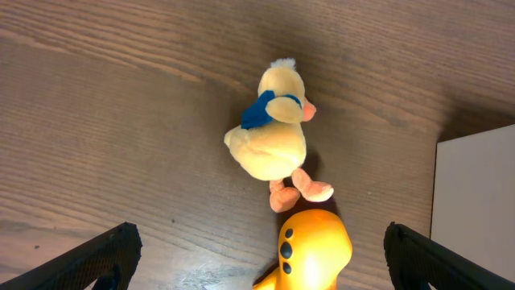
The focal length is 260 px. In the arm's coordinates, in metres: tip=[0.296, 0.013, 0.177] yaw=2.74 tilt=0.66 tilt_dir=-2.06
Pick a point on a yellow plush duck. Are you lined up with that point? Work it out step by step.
Yellow plush duck: at (269, 137)
Spot straight below the gripper: (246, 211)
Gap right in the image: about 0.018 m
Gap up in the image: about 0.067 m
Image right, in the arm's axes = (cos(yaw), sin(yaw)) = (cos(2.74), sin(2.74)) = (-0.920, 0.391)
Image up, in the arm's axes = (-sin(yaw), cos(yaw)) = (-0.391, -0.920)
Move = gap right * image right + gap up * image up = 0.018 * (-0.920, 0.391) + 0.067 * (-0.391, -0.920) = (-0.043, -0.055) m
New position = tip + move = (0.296, 0.013) + (-0.043, -0.055) = (0.253, -0.042) m
Length of the move = sqrt((-0.043)^2 + (-0.055)^2) = 0.070 m
Lined up (within 0.02 m)? 0.070 >= 0.02, so no
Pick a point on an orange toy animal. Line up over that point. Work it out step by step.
Orange toy animal: at (312, 251)
Spot straight below the gripper: (246, 211)
Gap right in the image: about 0.055 m
Gap up in the image: about -0.029 m
Image right, in the arm's axes = (cos(yaw), sin(yaw)) = (cos(2.74), sin(2.74)) = (-0.920, 0.391)
Image up, in the arm's axes = (-sin(yaw), cos(yaw)) = (-0.391, -0.920)
Move = gap right * image right + gap up * image up = 0.055 * (-0.920, 0.391) + (-0.029) * (-0.391, -0.920) = (-0.039, 0.048) m
New position = tip + move = (0.296, 0.013) + (-0.039, 0.048) = (0.257, 0.061) m
Length of the move = sqrt((-0.039)^2 + 0.048^2) = 0.062 m
Lined up already (within 0.02 m)? 0.062 >= 0.02, so no
